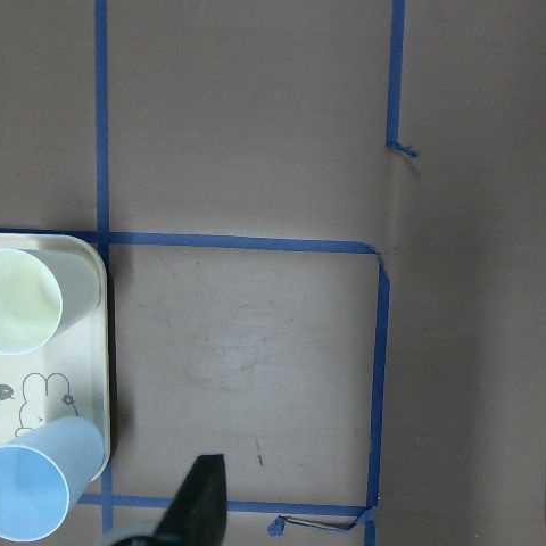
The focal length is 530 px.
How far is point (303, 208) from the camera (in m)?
0.444
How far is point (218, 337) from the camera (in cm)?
46.0
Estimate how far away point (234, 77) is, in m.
0.431
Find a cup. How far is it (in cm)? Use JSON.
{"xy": [38, 472], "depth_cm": 45.3}
